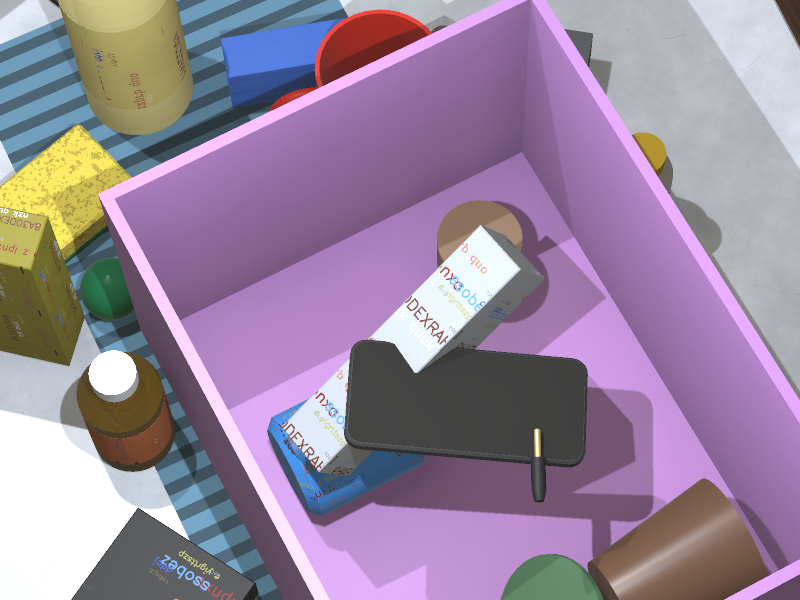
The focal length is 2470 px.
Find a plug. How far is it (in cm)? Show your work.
Position in the image: (538, 470)
Edges: (538, 429), (538, 501)
Apparent size = 501 - 429 = 72 px
Physical size ≈ 4.4 cm
Distance from the camera = focal length * physical size / apparent size = 2470 * 4.4 / 72 = 150.9 cm
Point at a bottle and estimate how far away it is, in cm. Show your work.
Position in the image: (126, 411)
Edges: (86, 423), (166, 397)
Apparent size = sqrt((166 - 86)^2 + (423 - 397)^2) = 84 px
Physical size ≈ 5.3 cm
Distance from the camera = focal length * physical size / apparent size = 2470 * 5.3 / 84 = 155.8 cm
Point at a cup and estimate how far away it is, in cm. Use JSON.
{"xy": [682, 552], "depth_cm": 152.9}
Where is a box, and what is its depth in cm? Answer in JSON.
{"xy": [423, 336], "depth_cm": 150.4}
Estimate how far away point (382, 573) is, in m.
1.613
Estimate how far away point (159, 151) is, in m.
1.737
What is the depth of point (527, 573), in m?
1.576
